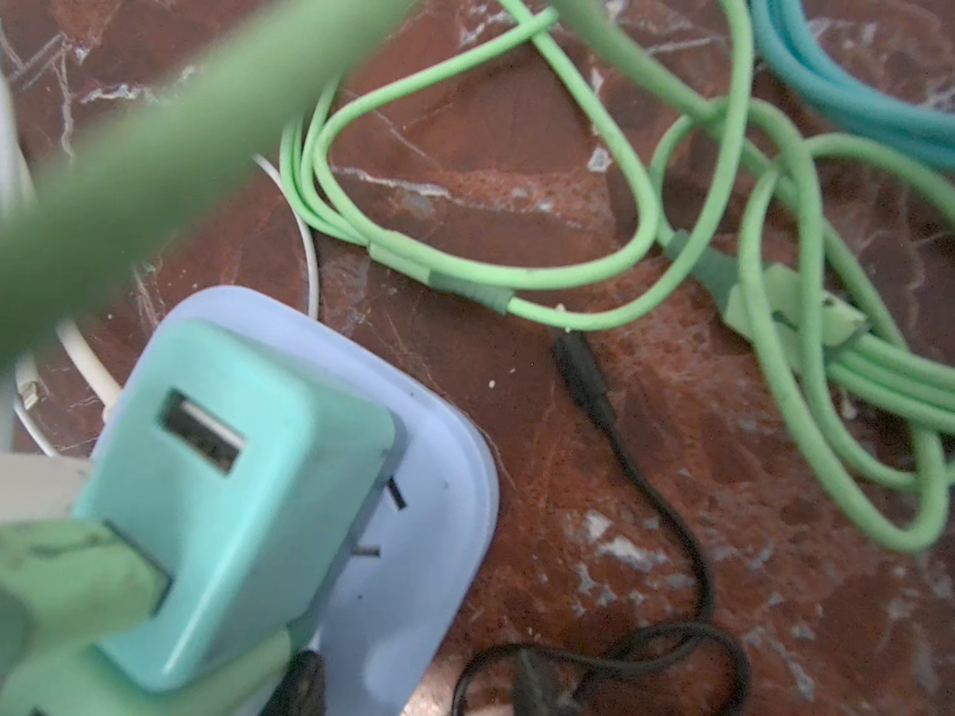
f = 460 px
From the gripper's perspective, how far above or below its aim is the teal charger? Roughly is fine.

6 cm up

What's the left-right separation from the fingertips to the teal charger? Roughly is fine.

2 cm left

